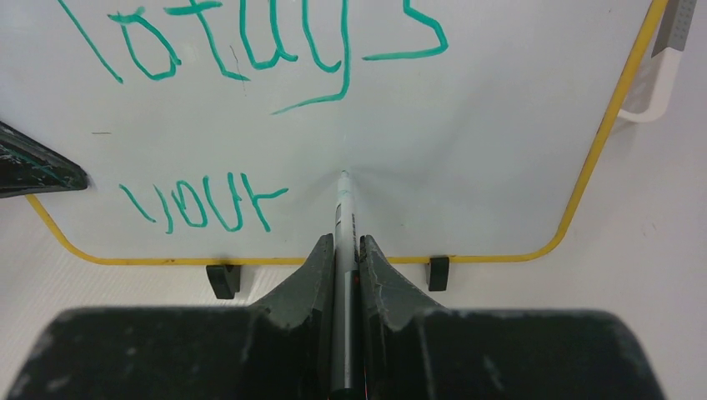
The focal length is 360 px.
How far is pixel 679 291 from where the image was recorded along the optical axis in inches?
10.92

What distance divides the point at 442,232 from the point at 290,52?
0.145 m

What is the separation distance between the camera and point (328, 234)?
0.143m

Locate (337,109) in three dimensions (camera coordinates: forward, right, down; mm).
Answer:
(190, -8, -48)

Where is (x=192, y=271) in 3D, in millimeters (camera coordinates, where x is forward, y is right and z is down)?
(285, -126, 56)

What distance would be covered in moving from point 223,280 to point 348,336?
189 millimetres

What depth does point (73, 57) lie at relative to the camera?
177mm

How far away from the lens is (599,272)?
0.282 meters

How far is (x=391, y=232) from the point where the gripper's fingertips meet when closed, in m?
0.096

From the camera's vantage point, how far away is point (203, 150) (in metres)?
0.208

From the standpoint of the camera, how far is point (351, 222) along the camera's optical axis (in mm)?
151

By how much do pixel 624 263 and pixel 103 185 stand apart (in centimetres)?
38.2

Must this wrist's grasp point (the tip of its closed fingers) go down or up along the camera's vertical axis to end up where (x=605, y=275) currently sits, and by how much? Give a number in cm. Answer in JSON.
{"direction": "down", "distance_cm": 4.2}

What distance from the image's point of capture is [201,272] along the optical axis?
28.4cm

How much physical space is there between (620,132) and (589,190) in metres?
0.065

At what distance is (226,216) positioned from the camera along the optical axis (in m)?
0.238

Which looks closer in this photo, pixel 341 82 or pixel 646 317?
pixel 341 82

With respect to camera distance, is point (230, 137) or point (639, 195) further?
point (639, 195)

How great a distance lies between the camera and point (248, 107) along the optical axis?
0.191m

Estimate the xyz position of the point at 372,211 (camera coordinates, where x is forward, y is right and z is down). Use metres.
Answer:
(0.231, 0.013, 0.006)

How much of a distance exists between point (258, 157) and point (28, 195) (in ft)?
0.515

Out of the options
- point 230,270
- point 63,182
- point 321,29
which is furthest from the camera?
point 230,270

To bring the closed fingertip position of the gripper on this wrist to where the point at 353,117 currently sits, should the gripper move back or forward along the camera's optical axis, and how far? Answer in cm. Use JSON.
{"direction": "forward", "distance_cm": 4.3}

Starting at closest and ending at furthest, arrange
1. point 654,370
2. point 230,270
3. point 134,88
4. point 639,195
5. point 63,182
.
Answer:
point 654,370 → point 134,88 → point 63,182 → point 230,270 → point 639,195

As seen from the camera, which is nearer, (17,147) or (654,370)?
(654,370)

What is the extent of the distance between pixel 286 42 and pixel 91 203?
17.3 cm

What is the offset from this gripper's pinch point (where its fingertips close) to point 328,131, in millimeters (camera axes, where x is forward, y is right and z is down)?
(48, -11, -55)
